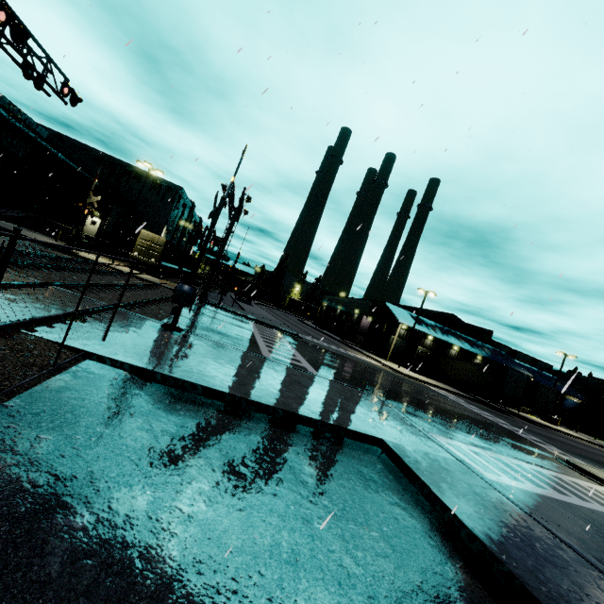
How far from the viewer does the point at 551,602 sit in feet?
12.6

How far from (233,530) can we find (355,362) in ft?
75.6

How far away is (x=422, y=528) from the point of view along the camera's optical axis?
17.2ft

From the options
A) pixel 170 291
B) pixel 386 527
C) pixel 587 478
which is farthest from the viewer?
pixel 170 291

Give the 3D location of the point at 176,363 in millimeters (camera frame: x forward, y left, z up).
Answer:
(7359, 3070, -1506)

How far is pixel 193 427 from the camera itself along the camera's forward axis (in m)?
5.51

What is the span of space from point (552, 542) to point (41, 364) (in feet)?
31.5

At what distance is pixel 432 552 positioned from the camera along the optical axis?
4.71 meters

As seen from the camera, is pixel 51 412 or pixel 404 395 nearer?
pixel 51 412

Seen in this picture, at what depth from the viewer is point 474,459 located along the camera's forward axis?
33.3 feet

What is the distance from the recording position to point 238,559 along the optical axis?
3.31m

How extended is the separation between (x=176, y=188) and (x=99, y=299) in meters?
51.6

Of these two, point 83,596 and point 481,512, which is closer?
point 83,596

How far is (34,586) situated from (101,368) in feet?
14.0

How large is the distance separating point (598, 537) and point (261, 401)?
897 cm

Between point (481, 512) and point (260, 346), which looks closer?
point (481, 512)

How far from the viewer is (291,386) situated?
9344 millimetres

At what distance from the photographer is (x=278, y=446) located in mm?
6211

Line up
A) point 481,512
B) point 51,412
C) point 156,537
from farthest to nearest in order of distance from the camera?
point 481,512, point 51,412, point 156,537

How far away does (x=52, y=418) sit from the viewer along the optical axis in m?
3.92

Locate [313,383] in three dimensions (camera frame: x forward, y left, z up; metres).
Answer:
(10.91, -0.43, -2.95)

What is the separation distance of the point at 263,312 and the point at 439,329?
85.2 feet

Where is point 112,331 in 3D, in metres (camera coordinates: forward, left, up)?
(7.95, 4.98, -0.78)
